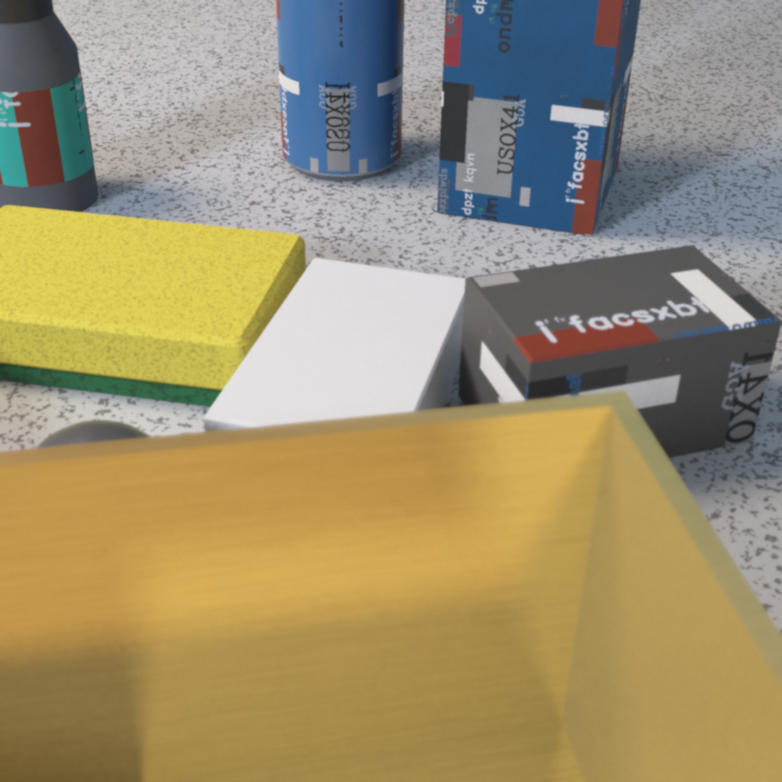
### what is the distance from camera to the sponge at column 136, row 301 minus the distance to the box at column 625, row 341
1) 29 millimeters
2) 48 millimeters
2

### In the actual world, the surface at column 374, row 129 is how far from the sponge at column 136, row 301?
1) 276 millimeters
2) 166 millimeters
2

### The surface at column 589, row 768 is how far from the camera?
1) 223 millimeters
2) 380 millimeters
1

